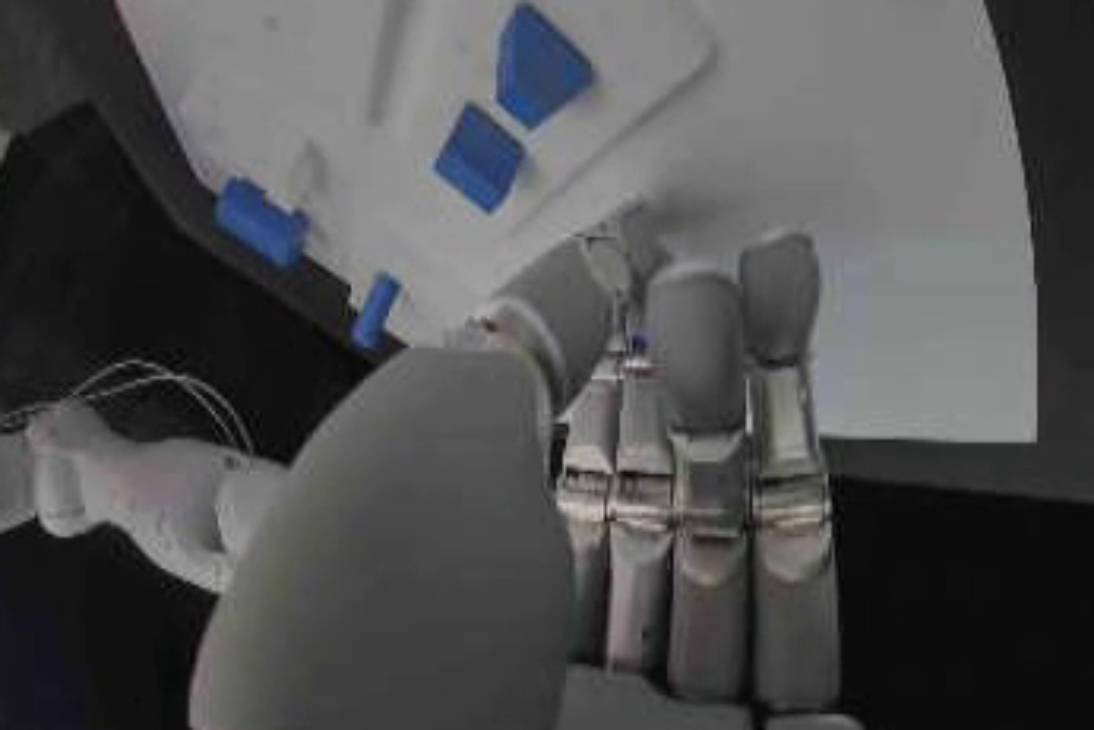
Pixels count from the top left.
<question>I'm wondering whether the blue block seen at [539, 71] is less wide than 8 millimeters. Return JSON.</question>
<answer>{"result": false}</answer>
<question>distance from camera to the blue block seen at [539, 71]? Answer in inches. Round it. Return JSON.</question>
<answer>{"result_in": 3}</answer>
